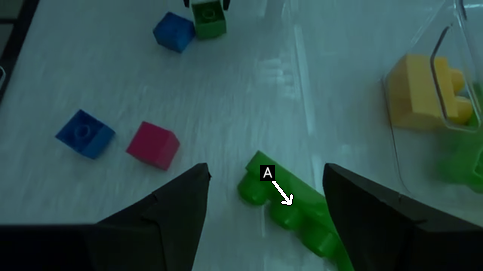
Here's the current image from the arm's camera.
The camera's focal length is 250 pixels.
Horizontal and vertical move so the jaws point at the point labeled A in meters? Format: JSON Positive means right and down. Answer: {"right_m": 0.027, "down_m": 0.060}
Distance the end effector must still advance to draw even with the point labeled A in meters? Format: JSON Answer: {"value_m": 0.063}
